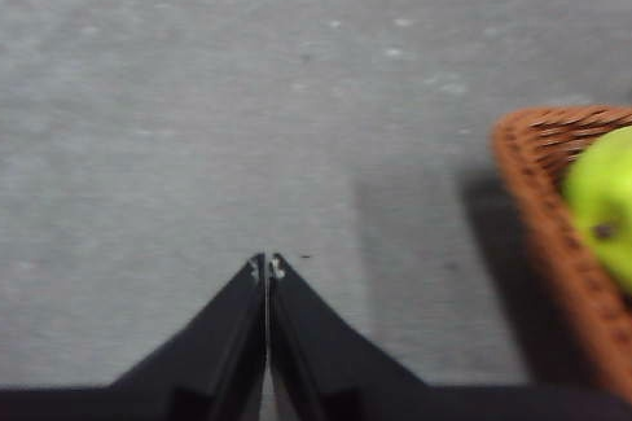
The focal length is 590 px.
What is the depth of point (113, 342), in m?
0.259
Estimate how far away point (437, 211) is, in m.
0.331
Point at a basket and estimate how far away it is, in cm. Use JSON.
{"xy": [543, 219], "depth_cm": 22.6}
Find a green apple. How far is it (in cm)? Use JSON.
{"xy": [627, 206], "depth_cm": 22.5}
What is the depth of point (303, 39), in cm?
53.9
